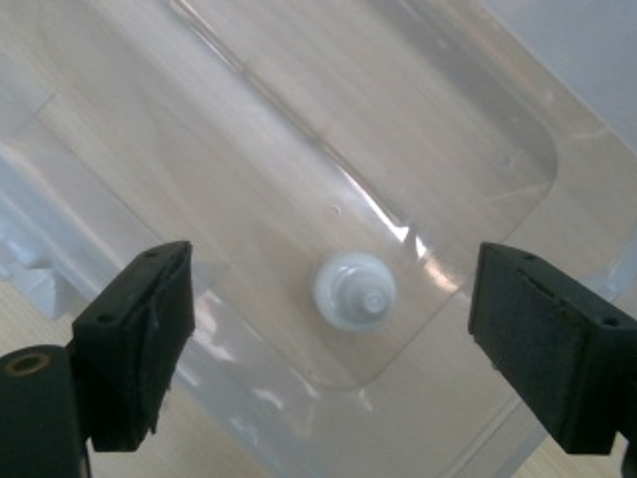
the surface at column 182, row 230 distance from viewpoint (metres): 0.21
the surface at column 200, row 241 observed depth (metres): 0.21
the surface at column 241, row 421 distance from viewpoint (metres): 0.21
the surface at column 502, row 28 z-depth (metres): 0.23
estimated depth of the surface at column 584, row 218 (metres): 0.23
